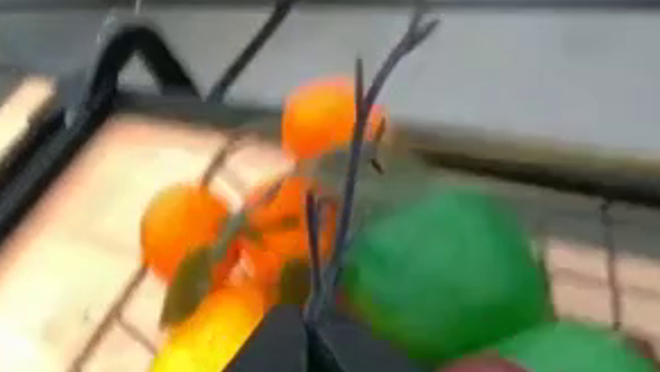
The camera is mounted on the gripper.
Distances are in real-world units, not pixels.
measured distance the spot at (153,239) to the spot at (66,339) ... 9.3 inches
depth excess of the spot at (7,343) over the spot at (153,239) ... 8.4 inches
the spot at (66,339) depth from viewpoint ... 18.8 inches
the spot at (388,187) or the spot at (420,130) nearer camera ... the spot at (388,187)
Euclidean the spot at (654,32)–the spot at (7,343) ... 60.5 inches
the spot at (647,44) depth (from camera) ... 65.0 inches
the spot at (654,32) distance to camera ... 65.4 inches
